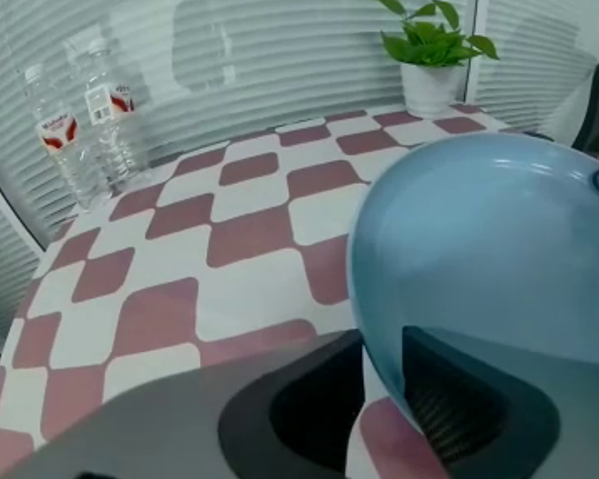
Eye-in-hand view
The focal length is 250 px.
How far is pixel (254, 39) located from pixel (596, 131), in m? Format: JSON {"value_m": 1.156}
depth of pixel (371, 37)
(Unit: m) Format: JSON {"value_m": 0.382}
checking depth order, pixel (254, 39) or pixel (596, 131) nearer the camera? Format: JSON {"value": "pixel (254, 39)"}
So how far away from us is pixel (336, 154) in this picture, in m? Format: JSON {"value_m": 0.341}
More than 0.49 m between the camera and pixel (279, 152)? Format: JSON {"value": false}
If you stretched a string from pixel (306, 44) straight to pixel (336, 154), how long would it be, in m? Format: JSON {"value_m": 0.237}
0.2 m — is pixel (306, 44) closer than that to the camera? Format: JSON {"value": false}
Please tell me the depth of pixel (276, 312) as seen from the camera. (Unit: m) Format: JSON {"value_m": 0.191}
